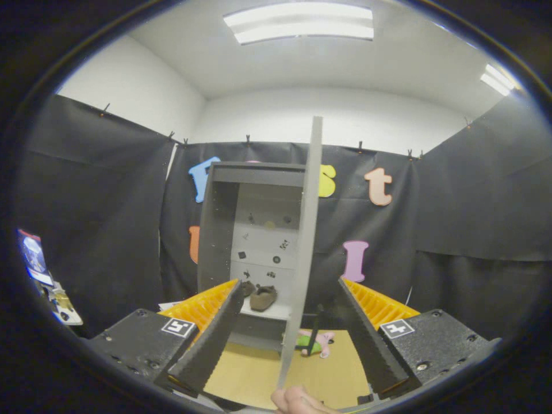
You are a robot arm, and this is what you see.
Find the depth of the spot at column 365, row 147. Around 1168 millimeters.
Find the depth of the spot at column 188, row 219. Around 1286 millimeters.
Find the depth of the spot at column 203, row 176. Around 1318 millimeters.
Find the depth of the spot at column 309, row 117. Around 1639 millimeters.
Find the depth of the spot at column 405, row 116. Around 1409 millimeters.
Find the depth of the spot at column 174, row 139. Around 1385 millimeters.
